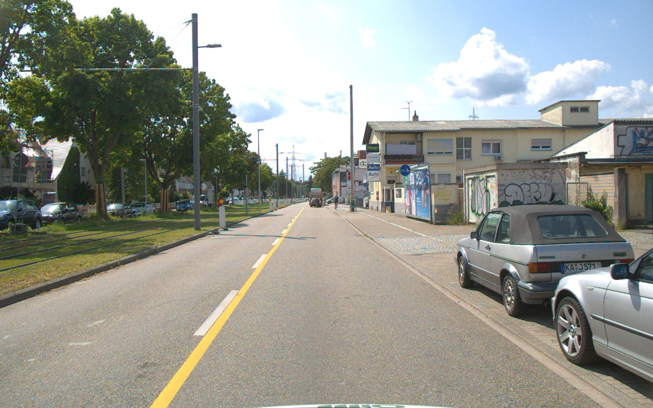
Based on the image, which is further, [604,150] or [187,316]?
[604,150]

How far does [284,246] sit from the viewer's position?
55.8 feet

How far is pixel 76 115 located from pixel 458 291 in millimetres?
30452

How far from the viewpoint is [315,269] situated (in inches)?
464

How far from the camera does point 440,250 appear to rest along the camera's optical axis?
51.6 feet

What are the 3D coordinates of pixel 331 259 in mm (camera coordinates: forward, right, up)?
(13610, -13, -1398)

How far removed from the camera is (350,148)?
56.0m

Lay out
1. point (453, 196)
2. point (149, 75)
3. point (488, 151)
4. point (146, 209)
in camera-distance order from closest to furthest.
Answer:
point (453, 196), point (149, 75), point (146, 209), point (488, 151)

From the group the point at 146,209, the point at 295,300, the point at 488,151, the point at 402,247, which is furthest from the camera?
the point at 488,151

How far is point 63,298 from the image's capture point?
9209 millimetres

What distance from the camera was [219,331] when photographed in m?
6.33

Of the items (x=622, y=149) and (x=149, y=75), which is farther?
(x=149, y=75)

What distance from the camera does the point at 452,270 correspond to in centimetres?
1154

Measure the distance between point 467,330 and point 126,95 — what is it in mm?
40772

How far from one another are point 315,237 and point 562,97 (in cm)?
4036

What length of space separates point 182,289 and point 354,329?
13.1ft

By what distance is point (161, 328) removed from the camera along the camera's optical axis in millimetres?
6625

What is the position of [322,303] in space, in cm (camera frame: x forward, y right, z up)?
(798, -14, -143)

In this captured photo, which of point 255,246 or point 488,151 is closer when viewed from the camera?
point 255,246

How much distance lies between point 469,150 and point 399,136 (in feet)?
22.6

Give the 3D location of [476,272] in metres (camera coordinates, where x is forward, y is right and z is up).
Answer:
(9.41, 2.47, -1.17)

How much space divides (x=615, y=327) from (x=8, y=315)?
779 cm

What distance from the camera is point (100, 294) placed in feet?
30.6
